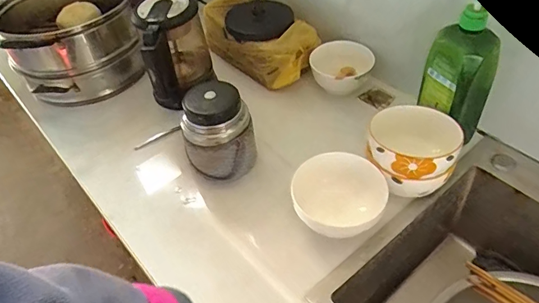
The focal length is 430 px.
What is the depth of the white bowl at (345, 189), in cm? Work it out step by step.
Opposite edges: (290, 193), (389, 193)
True span ≈ 14.7 cm
Span in pixels = 389 − 290 = 99 px
Distance = focal length × true span / span in pixels = 430 × 14.7 / 99 = 63.8 cm
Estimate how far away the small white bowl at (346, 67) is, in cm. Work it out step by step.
Opposite edges: (309, 62), (375, 62)
True span ≈ 13.0 cm
Span in pixels = 375 − 309 = 66 px
Distance = focal length × true span / span in pixels = 430 × 13.0 / 66 = 84.7 cm
